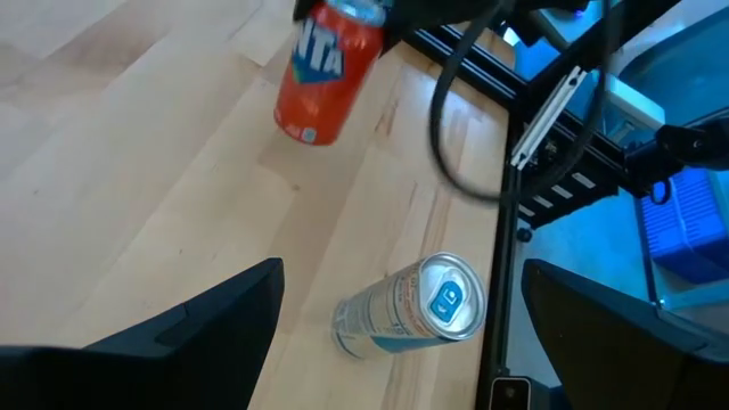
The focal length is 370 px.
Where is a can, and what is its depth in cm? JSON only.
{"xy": [418, 311], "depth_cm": 20.8}
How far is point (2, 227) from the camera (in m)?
0.25
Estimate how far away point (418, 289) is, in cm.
21.1
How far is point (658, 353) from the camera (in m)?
0.06
